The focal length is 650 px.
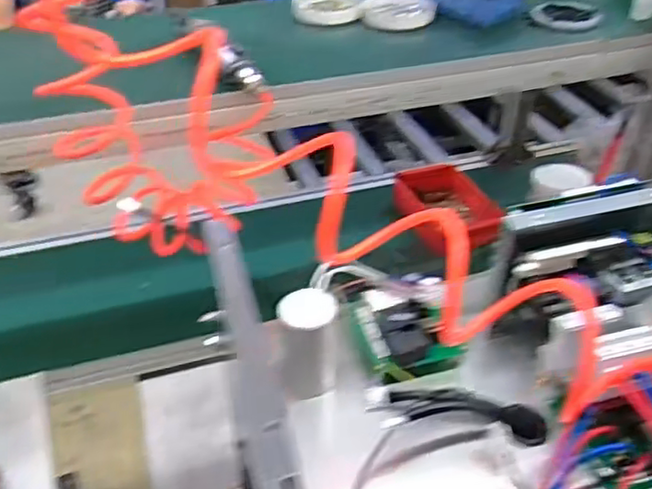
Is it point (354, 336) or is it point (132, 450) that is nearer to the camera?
point (354, 336)

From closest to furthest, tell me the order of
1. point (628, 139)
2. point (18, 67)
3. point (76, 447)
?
point (76, 447)
point (18, 67)
point (628, 139)

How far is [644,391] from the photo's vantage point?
1.653 feet

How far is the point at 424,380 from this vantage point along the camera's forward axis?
635mm

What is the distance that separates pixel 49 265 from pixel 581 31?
97.5 cm

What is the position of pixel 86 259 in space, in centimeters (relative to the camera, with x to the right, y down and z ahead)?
(-43.8, 2.8, 119.0)

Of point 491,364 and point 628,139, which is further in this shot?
point 628,139

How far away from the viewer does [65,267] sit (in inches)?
47.27

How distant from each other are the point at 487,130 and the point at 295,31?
0.65 meters

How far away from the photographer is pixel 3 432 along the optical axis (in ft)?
1.78

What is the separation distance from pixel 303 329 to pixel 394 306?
110mm

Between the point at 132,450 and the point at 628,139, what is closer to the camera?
the point at 132,450

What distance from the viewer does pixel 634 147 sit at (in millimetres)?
1097

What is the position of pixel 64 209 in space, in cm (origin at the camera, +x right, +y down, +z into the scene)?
(-49.1, -6.7, 121.8)

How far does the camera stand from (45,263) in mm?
1205

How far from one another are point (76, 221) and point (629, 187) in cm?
95.0

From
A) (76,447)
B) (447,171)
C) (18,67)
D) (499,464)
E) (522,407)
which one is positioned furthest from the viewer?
(447,171)

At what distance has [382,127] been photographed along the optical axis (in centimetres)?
193.0

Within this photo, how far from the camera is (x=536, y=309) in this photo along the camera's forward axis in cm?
60.2

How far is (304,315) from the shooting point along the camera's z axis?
0.55 meters

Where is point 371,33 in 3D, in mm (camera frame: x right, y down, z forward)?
(63, -295, 910)

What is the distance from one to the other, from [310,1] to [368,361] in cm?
59.1

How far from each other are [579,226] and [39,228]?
3.262ft
